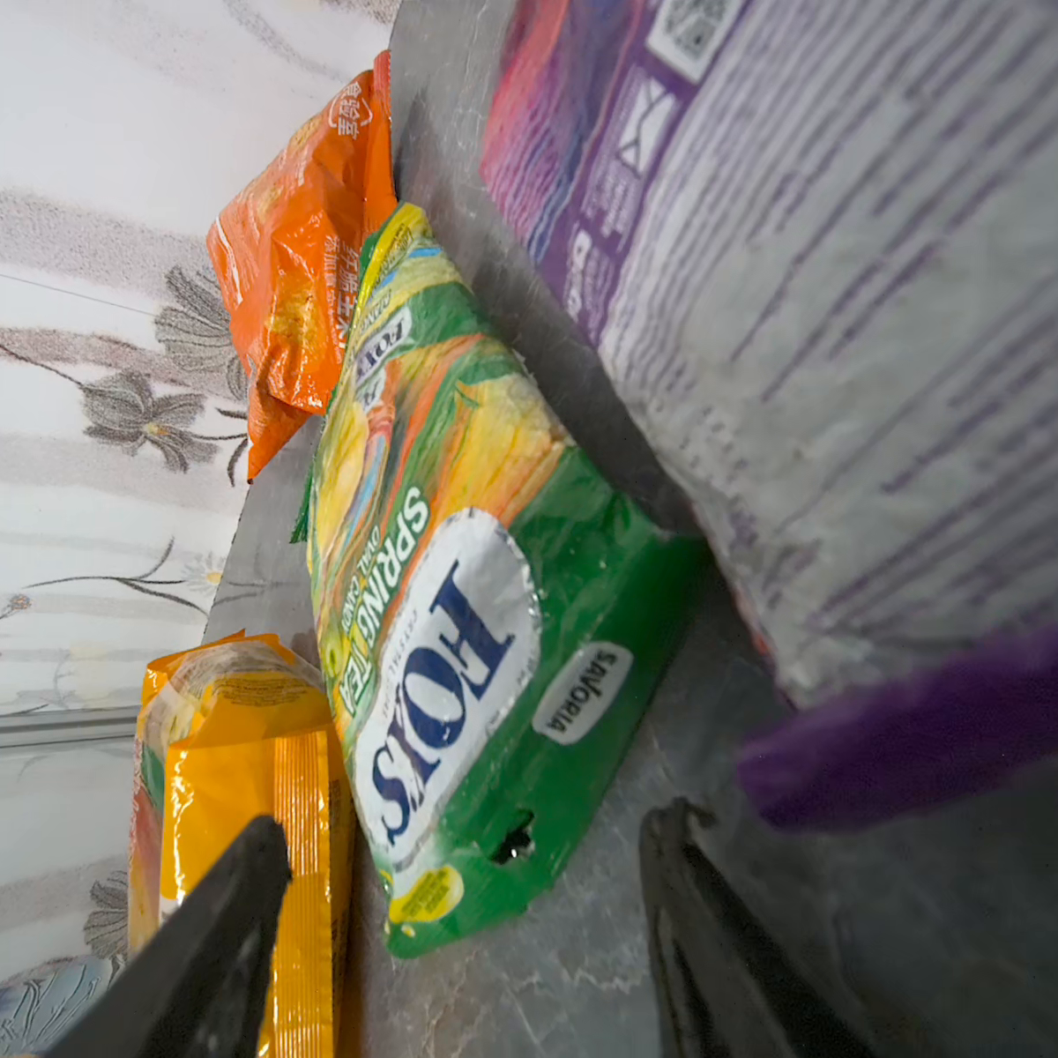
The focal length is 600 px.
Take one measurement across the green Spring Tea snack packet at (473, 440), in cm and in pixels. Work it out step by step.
True size ≈ 16.8 cm
Edges: (418, 208), (571, 852)
Size in pixels = √((571 - 418)² + (852 - 208)²) = 662 px
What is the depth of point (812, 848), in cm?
8.5
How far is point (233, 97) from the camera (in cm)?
31.2
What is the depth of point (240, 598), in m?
0.463
